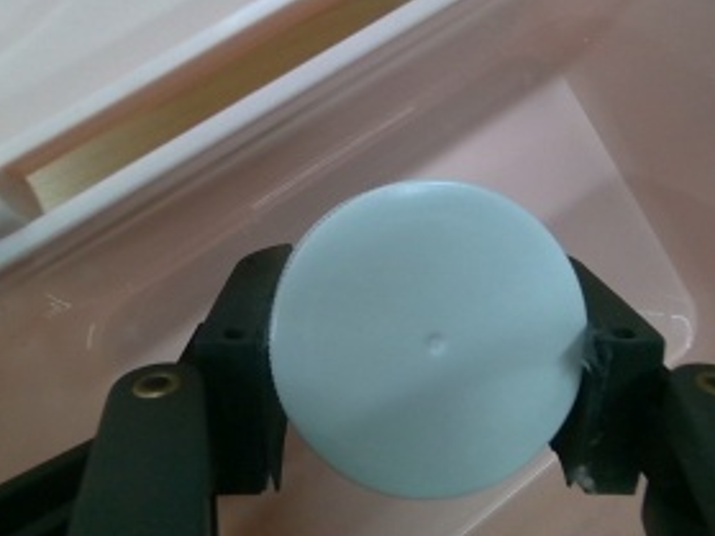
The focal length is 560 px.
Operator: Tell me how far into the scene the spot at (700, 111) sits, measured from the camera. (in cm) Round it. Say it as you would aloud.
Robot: Eighteen centimetres
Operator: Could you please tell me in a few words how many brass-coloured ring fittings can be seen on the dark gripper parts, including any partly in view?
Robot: Two brass-coloured rings
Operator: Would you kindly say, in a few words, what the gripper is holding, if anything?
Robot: A pale blue round lid-like object
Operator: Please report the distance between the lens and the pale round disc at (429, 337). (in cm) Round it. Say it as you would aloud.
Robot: Eight centimetres
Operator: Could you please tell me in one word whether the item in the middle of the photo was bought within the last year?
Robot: Unknown
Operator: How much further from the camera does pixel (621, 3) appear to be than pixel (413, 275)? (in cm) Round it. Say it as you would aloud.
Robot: Ten centimetres
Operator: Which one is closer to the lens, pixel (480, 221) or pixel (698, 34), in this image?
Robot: Pixel (480, 221)
